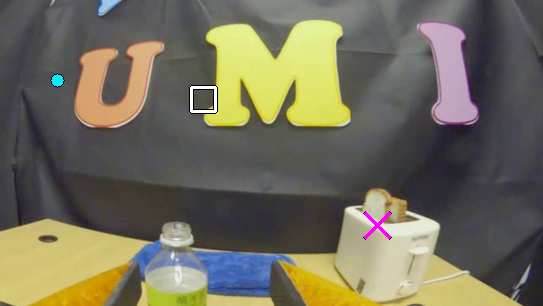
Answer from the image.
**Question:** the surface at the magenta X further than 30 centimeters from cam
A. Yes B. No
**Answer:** A

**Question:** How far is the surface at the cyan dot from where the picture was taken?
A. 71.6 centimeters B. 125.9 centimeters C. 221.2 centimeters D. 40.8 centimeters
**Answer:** A

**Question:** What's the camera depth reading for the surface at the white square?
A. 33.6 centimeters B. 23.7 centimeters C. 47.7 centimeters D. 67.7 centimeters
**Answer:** D

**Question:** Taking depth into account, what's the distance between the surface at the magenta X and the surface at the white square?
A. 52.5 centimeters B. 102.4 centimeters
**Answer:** A

